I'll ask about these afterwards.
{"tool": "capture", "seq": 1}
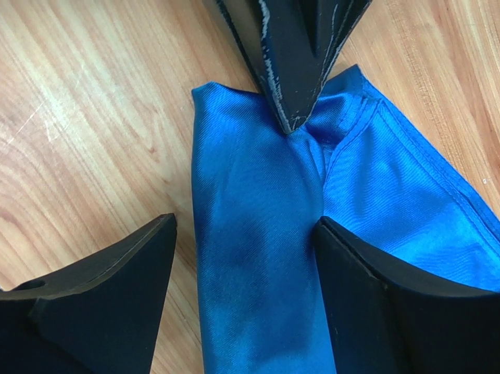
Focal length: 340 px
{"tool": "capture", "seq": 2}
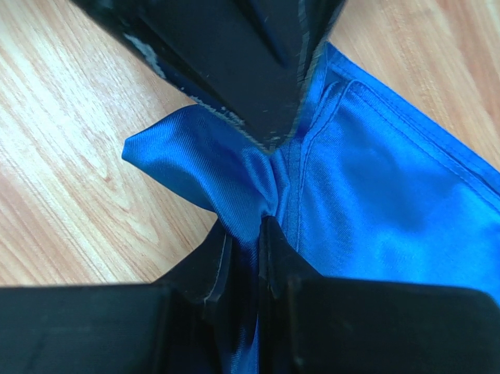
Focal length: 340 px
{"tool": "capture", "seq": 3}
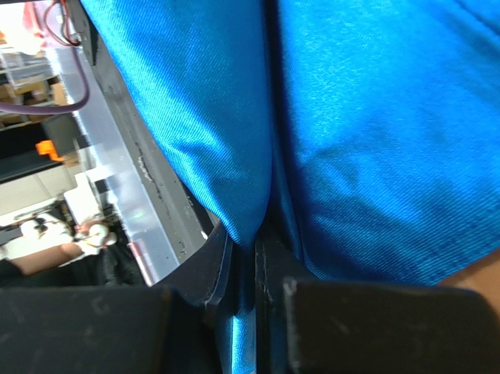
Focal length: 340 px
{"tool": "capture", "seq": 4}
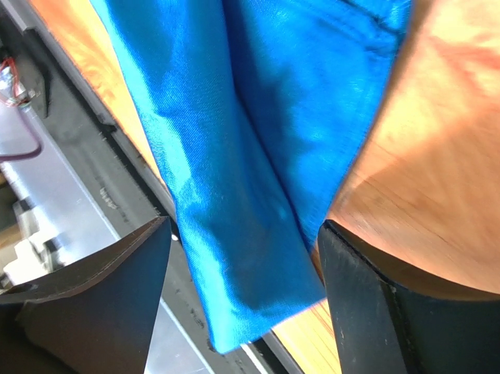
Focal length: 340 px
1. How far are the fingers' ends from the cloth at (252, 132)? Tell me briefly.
Around 4.5 cm to the cloth at (252, 132).
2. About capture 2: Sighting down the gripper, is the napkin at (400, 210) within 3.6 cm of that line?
no
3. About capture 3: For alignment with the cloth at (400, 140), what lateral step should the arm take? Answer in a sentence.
It comes to 3.8 cm right.
